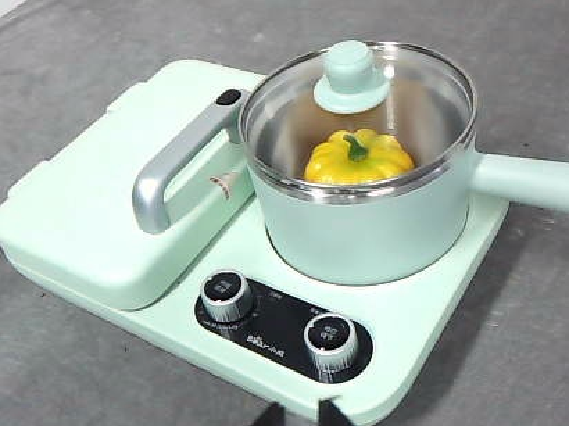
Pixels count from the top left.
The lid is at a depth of 39.0 cm.
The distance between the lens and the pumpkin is 44.2 cm.
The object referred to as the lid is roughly 15.3 cm long.
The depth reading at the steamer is 39.2 cm.
